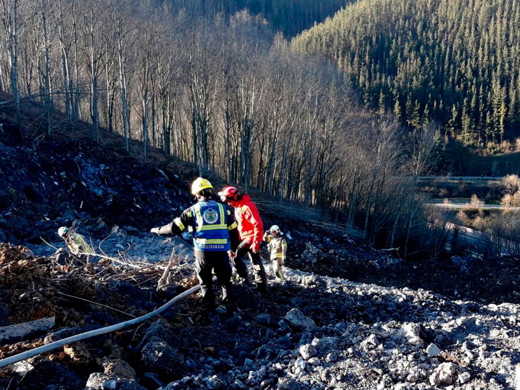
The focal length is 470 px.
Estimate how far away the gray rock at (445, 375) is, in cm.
449.2
